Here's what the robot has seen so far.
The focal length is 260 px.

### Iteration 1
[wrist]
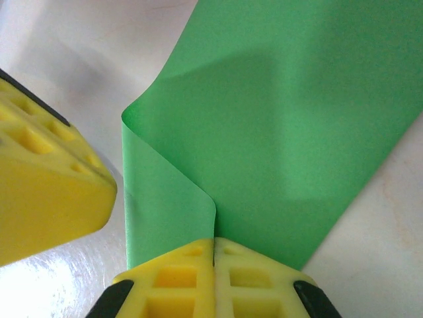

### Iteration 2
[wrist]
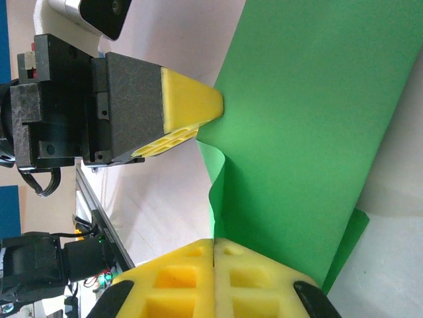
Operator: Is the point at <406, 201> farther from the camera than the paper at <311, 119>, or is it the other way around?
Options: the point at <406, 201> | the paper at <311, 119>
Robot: the paper at <311, 119>
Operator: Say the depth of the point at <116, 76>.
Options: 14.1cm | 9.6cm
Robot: 14.1cm
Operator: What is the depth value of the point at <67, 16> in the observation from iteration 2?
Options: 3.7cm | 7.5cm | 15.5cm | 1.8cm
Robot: 15.5cm
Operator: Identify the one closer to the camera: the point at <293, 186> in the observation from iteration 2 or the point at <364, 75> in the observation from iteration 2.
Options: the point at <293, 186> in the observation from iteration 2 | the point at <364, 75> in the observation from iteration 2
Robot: the point at <364, 75> in the observation from iteration 2
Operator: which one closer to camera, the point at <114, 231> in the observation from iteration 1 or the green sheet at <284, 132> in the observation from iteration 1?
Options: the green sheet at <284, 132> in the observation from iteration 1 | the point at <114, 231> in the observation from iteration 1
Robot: the green sheet at <284, 132> in the observation from iteration 1
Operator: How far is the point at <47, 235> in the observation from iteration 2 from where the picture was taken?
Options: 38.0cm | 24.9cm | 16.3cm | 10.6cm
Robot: 38.0cm
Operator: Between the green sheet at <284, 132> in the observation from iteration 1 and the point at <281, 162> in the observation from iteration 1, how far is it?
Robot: 1.0cm
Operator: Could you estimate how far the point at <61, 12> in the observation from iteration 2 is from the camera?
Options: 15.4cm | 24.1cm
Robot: 15.4cm
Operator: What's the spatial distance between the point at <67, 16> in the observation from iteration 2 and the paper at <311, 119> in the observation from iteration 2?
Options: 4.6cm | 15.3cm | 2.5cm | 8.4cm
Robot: 15.3cm
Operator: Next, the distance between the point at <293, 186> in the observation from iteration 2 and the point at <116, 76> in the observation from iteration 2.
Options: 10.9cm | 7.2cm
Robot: 10.9cm
